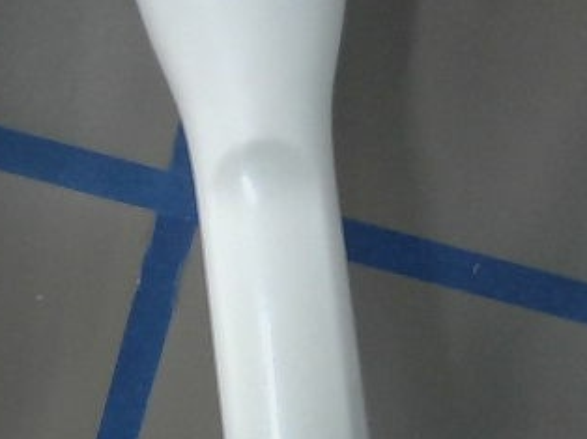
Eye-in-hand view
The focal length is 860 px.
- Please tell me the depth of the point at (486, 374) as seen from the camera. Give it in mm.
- The camera sees the point at (486, 374) at a depth of 213 mm.
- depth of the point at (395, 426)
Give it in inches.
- Seen from the camera, the point at (395, 426) lies at a depth of 8.4 in.
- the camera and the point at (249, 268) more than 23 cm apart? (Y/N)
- N
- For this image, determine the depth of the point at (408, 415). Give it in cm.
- In camera coordinates, the point at (408, 415) has a depth of 21.4 cm.
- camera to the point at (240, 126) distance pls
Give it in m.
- The point at (240, 126) sits 0.136 m from the camera.
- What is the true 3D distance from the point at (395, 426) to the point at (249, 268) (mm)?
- The distance separating the point at (395, 426) and the point at (249, 268) is roughly 95 mm.
